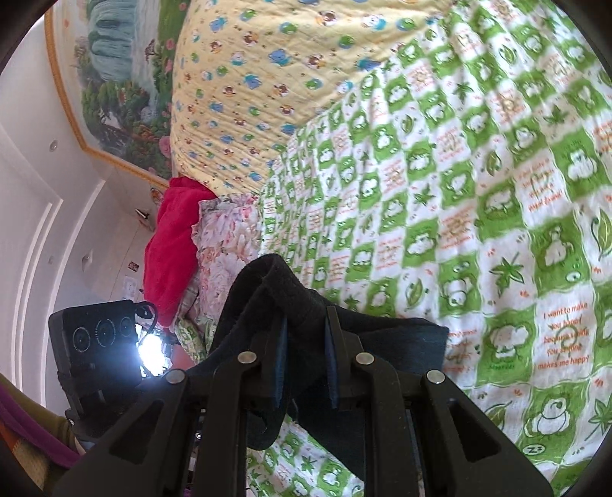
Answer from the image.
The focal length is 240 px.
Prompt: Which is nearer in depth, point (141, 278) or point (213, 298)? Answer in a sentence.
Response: Point (213, 298) is in front.

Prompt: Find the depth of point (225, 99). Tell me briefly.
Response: Estimated at 39.3 cm.

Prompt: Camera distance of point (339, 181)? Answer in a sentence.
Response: The camera is 34.0 cm from point (339, 181).

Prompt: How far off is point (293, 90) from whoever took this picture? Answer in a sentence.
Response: The camera is 35.1 cm from point (293, 90).

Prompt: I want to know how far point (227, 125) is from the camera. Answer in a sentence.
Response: I'd say 46.7 cm.

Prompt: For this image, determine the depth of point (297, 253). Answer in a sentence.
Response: The depth is 41.4 cm.

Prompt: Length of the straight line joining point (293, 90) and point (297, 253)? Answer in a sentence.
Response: It comes to 30.0 cm.

